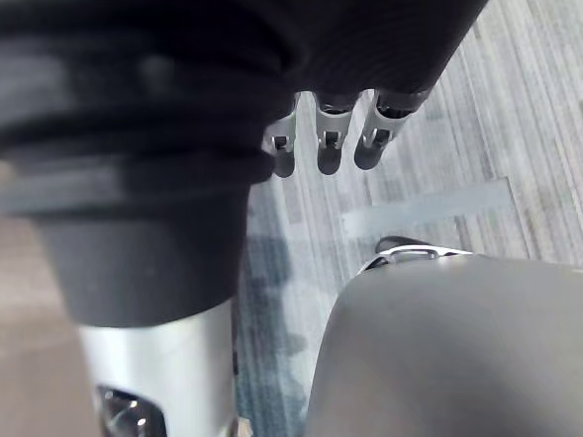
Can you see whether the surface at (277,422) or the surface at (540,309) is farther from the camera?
the surface at (277,422)
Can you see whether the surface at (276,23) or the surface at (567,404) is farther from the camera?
the surface at (567,404)
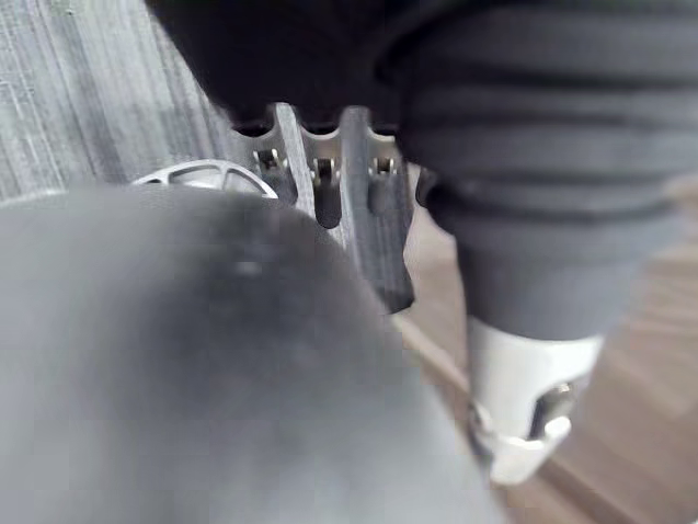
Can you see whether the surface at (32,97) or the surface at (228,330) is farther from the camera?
the surface at (32,97)
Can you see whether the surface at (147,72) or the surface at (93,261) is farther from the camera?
the surface at (147,72)
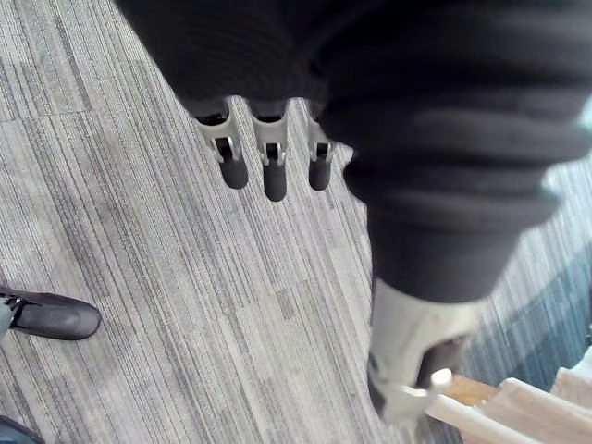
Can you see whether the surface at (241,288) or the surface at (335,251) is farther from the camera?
the surface at (335,251)
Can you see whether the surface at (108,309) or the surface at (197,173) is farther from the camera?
the surface at (197,173)
